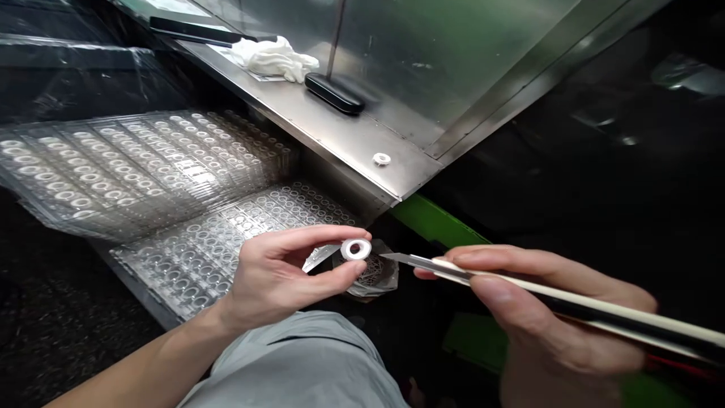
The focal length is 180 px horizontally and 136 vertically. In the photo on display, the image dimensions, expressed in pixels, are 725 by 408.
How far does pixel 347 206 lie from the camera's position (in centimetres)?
60.4

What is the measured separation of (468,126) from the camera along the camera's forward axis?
0.249 m

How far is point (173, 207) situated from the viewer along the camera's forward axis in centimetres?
40.0

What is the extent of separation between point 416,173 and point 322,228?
0.664 ft

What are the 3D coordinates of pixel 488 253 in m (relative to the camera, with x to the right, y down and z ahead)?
(0.072, 0.035, 0.099)

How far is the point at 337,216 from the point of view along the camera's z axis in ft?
1.986

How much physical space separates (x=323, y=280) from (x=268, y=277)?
0.124ft

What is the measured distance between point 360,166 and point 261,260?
0.187m

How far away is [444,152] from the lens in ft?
0.948

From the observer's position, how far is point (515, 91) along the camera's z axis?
19.8 centimetres

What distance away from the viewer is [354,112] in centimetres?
32.1

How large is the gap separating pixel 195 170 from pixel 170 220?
179mm

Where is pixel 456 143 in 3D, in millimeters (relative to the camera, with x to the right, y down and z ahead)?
(147, -125, 270)

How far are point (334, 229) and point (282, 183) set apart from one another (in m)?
0.541

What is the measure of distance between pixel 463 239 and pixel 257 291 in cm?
60.7

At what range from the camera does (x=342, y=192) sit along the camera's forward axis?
0.598 meters

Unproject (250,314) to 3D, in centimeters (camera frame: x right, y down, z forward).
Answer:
(-7.5, 9.9, 12.2)

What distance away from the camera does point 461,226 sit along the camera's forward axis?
0.543m
